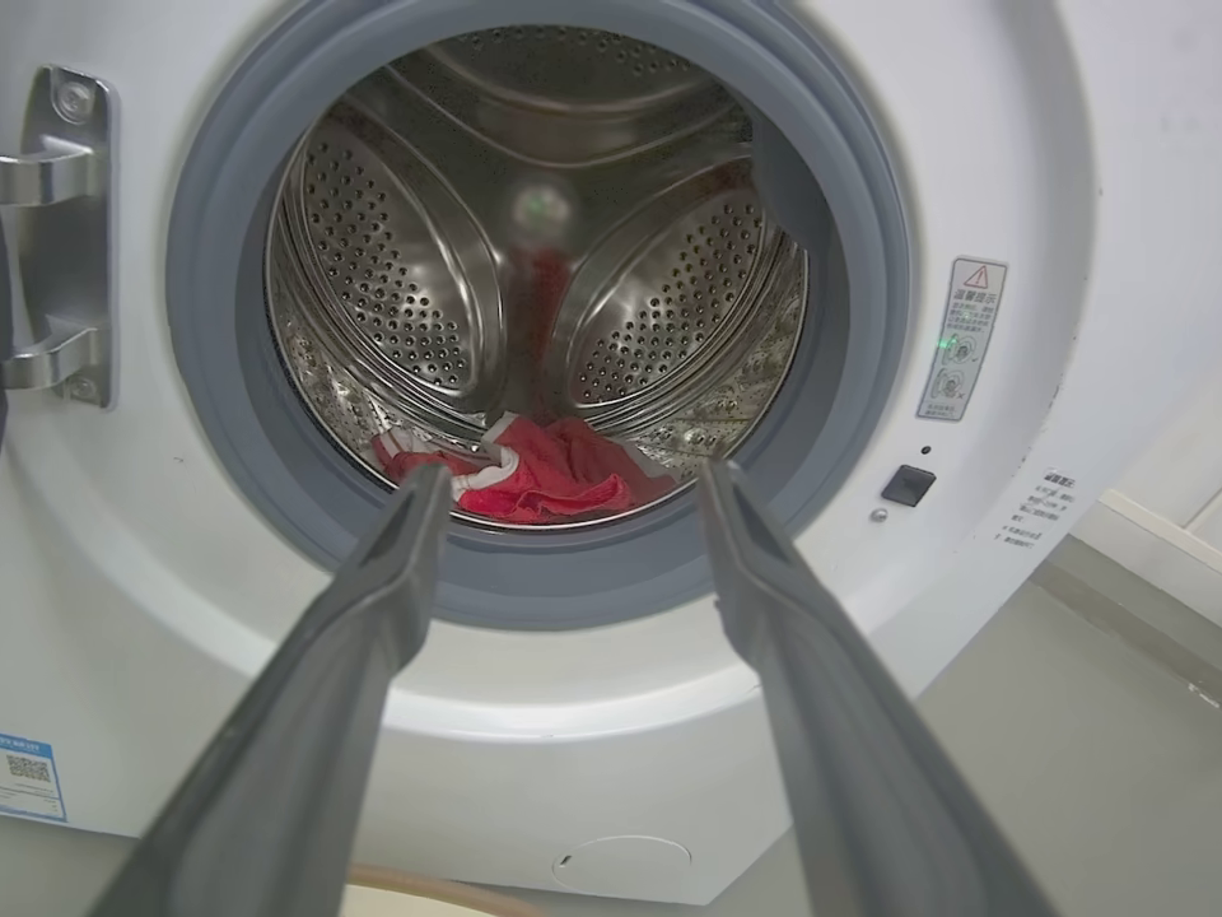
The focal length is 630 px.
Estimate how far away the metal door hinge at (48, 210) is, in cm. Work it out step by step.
True span ≈ 12.5 cm
Endpoints: (48, 66), (50, 387)
Span in the image = √((50 − 48)² + (387 − 66)²) = 321 px
Distance from the camera = focal length × true span / span in the image = 630 × 12.5 / 321 = 24.5 cm
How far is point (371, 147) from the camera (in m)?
0.595
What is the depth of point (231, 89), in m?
0.237
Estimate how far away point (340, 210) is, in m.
0.630
